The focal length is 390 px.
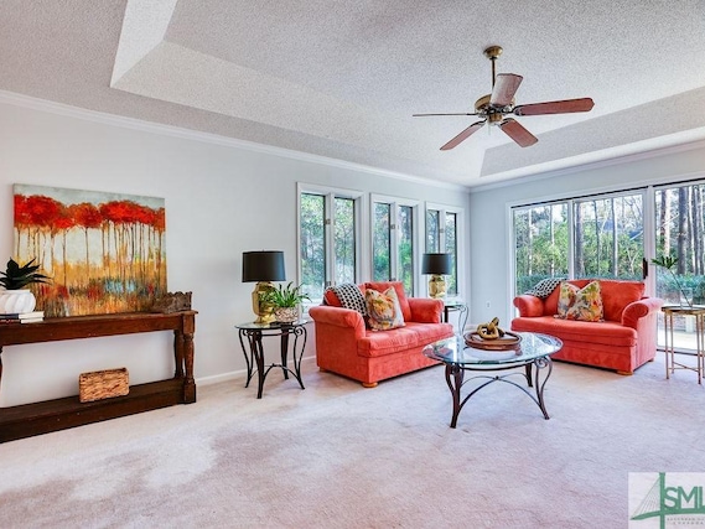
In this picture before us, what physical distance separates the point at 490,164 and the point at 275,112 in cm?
342

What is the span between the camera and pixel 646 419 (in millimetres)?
2773

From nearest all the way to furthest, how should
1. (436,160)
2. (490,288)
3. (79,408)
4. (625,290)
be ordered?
1. (79,408)
2. (625,290)
3. (436,160)
4. (490,288)

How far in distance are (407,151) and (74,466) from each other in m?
4.25

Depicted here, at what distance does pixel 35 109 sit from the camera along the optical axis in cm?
322

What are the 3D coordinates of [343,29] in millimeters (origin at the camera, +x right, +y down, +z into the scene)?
(-53, -1535, 2564)

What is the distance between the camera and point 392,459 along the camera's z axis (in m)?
2.35

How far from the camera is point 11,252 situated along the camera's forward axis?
3106 mm

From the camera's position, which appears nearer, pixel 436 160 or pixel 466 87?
pixel 466 87

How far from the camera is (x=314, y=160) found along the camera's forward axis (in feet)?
15.9

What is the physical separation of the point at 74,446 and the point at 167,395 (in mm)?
765

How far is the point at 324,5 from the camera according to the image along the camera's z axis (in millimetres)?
2346

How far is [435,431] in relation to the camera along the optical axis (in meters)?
2.70

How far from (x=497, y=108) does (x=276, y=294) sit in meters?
2.46

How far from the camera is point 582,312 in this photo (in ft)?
14.5

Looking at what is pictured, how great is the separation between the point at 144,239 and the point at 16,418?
1.59 meters

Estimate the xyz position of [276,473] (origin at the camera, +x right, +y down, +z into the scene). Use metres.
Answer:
(-0.42, 1.18, 2.23)

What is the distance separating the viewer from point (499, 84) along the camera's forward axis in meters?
2.32

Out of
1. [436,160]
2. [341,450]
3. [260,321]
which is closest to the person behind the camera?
[341,450]

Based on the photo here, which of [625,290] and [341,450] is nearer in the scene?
[341,450]

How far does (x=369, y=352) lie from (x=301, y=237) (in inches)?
71.2

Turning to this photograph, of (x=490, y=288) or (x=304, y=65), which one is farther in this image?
(x=490, y=288)

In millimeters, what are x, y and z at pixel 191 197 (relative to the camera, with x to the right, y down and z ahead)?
(-1584, -661, 3941)
